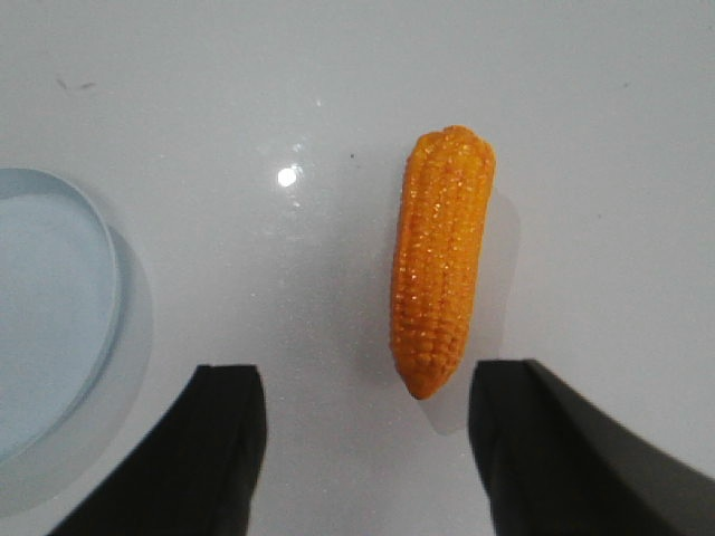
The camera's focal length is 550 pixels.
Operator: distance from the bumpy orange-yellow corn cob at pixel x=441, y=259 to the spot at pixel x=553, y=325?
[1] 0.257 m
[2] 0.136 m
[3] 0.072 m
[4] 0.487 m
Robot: 3
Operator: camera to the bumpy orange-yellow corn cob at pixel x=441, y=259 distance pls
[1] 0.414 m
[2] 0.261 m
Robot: 2
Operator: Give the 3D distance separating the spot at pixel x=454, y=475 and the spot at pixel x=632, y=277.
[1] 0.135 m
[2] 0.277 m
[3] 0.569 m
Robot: 1
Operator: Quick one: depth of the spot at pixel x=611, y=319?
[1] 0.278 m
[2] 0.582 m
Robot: 1
